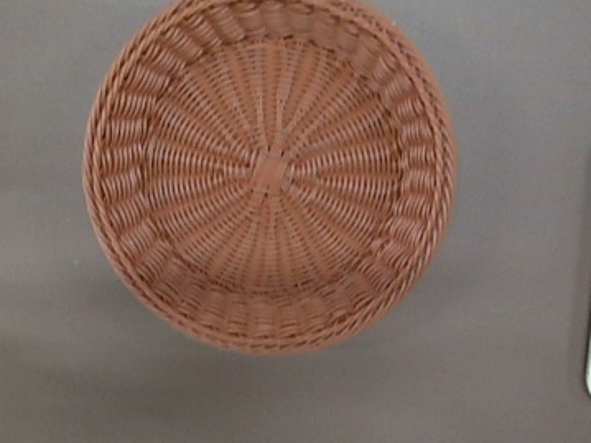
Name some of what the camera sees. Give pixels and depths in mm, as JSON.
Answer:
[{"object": "reddish-brown wicker basket", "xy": [270, 186], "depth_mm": 548}]

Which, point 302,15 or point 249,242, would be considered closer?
point 302,15

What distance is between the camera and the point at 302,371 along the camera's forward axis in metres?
0.587

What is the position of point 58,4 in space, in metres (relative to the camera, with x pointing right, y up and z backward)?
(-0.196, 0.178, -0.542)

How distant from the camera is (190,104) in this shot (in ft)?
1.778

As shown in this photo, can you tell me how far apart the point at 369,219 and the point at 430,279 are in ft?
0.270

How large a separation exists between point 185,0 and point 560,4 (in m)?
0.305

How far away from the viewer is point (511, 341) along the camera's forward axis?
584 millimetres

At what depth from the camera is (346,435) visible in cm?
59.7

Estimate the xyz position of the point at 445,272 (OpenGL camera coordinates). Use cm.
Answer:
(13.5, -4.7, -57.4)

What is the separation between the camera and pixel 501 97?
0.554 metres

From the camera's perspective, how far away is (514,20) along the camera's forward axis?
1.787ft

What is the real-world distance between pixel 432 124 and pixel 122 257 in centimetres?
26.7

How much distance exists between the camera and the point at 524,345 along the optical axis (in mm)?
585

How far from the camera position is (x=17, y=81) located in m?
0.550

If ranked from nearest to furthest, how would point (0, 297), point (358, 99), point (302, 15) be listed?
point (302, 15) < point (358, 99) < point (0, 297)

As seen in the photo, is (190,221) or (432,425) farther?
(432,425)

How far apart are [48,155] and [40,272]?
0.106 metres
